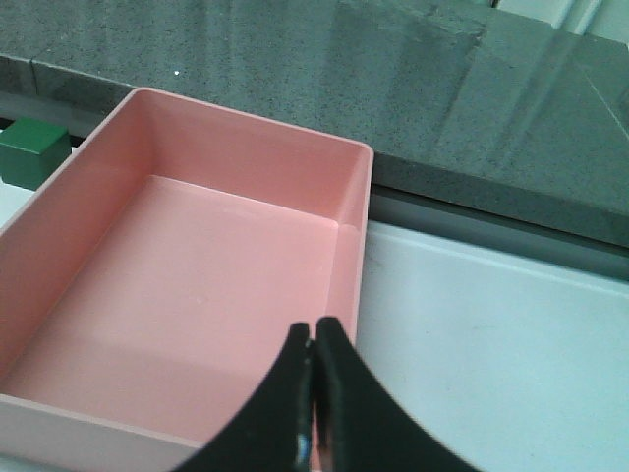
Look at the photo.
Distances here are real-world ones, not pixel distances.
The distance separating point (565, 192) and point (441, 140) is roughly fourteen centimetres.
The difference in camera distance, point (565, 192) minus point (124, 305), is ten centimetres.
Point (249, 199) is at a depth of fifty-four centimetres.
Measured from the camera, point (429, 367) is forty-three centimetres away.
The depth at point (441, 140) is fifty-four centimetres.
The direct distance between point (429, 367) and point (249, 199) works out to twenty-six centimetres.
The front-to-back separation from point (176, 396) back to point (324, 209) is eighteen centimetres.
